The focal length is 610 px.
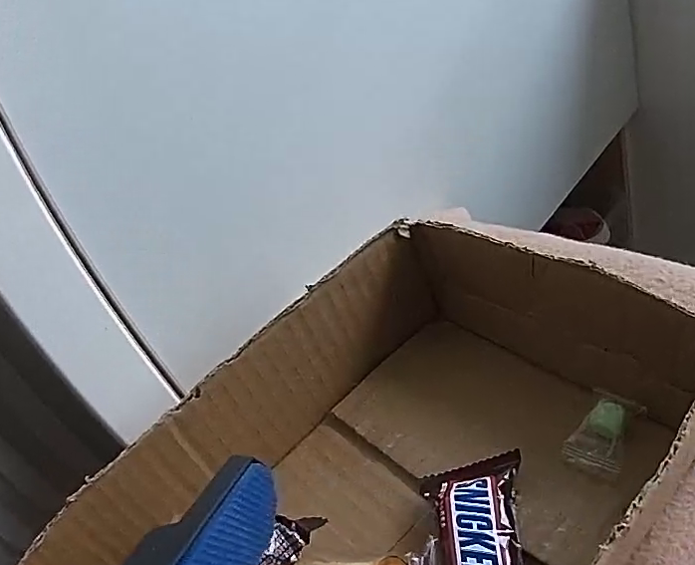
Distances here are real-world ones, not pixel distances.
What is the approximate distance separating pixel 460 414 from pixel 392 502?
52 millimetres

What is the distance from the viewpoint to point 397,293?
30.1 cm

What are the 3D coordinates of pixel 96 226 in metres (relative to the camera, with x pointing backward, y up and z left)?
(-0.263, 0.025, 0.117)

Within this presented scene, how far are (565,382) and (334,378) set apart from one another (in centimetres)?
10.9

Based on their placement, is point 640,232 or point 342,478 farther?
point 640,232

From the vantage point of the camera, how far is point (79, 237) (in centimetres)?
25.8

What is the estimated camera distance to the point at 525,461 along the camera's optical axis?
0.24m

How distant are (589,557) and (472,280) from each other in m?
0.14

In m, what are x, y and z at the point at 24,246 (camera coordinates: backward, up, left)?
(-0.233, 0.015, 0.139)

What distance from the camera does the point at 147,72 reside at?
0.863ft

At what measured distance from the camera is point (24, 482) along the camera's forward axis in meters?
0.38

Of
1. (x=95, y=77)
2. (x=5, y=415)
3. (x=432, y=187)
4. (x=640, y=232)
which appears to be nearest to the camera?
(x=95, y=77)

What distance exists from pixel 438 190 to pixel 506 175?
0.09m

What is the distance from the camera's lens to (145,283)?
0.29 metres

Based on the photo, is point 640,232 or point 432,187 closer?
point 432,187

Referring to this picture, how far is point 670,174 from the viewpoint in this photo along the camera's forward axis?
0.70m

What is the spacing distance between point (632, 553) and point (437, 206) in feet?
0.99

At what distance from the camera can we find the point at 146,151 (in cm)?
27.4

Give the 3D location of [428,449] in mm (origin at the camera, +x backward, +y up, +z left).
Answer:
(-258, -72, -33)

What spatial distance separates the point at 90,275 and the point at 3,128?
7.8 centimetres

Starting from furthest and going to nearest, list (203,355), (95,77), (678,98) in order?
(678,98) > (203,355) > (95,77)

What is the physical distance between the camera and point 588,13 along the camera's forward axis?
21.12 inches

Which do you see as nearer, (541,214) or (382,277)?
(382,277)
